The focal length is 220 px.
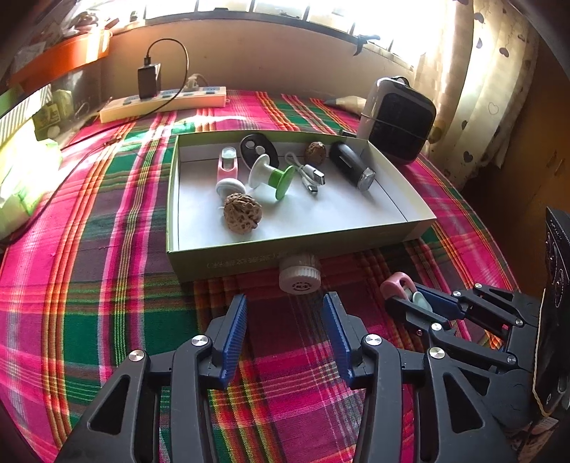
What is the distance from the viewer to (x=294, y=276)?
127 millimetres

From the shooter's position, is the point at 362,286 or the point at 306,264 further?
the point at 362,286

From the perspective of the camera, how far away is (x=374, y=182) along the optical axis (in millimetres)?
257

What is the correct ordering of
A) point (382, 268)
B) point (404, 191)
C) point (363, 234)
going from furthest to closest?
point (404, 191) → point (382, 268) → point (363, 234)

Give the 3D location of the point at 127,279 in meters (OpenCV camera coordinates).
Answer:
(-0.111, 0.026, 0.125)

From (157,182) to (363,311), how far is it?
215 mm

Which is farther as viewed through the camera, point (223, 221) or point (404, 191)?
point (404, 191)

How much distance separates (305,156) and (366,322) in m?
0.181

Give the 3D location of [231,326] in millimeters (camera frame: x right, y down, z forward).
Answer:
(-23, 36, 88)

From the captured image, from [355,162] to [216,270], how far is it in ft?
0.623

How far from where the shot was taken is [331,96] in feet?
1.721

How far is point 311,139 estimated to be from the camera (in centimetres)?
23.6

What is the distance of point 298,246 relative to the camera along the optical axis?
0.138 metres

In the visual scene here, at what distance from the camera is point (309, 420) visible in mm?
97

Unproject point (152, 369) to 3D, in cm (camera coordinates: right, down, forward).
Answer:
(-5.0, 4.8, 6.1)

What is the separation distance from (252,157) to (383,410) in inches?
8.46

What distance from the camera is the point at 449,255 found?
210 millimetres

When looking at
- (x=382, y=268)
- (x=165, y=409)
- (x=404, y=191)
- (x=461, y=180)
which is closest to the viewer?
(x=165, y=409)

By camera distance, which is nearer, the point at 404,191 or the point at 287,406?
the point at 287,406

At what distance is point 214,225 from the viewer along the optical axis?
166 millimetres

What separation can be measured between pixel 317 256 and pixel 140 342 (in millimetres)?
136

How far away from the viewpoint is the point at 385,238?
17.6cm

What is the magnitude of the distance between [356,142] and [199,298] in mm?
257
